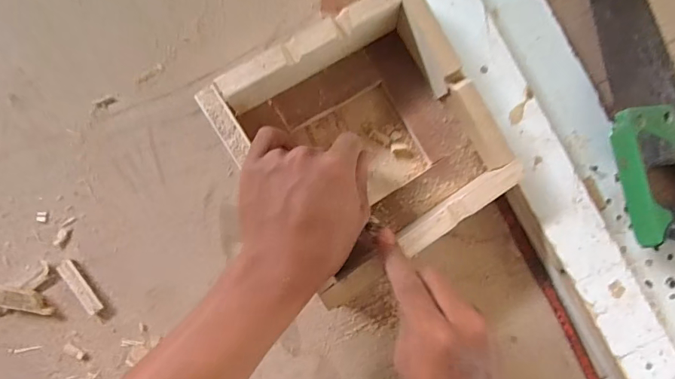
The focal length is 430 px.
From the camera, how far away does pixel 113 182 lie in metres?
0.408

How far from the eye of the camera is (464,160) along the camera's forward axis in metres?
0.392

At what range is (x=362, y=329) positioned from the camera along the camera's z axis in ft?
1.308

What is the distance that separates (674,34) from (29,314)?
0.666 m

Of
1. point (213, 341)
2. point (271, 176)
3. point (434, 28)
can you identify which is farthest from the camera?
point (434, 28)

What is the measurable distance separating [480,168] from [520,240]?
0.283 ft

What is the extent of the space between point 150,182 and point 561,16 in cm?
42.3

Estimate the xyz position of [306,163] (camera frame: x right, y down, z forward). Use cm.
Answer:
(-2.0, -1.7, 29.9)

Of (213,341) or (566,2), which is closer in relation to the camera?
(213,341)

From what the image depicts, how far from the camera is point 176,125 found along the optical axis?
0.412 meters

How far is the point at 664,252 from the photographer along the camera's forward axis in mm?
390

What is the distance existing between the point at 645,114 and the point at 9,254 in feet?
1.906

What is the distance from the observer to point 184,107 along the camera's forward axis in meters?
0.411

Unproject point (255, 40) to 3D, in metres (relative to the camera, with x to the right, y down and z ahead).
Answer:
(-0.074, -0.136, 0.416)

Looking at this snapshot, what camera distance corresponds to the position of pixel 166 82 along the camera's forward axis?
411 millimetres

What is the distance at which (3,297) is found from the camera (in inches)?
15.01

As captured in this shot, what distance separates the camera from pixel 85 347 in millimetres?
393

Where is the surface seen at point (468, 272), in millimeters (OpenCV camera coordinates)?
(126, 80, 403)

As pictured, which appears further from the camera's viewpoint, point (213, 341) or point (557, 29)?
point (557, 29)

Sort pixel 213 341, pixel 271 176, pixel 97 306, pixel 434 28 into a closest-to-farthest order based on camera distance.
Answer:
pixel 213 341, pixel 271 176, pixel 434 28, pixel 97 306

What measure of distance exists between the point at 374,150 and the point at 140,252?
0.773 ft

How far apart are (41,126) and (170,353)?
267 mm

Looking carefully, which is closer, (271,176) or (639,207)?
(271,176)
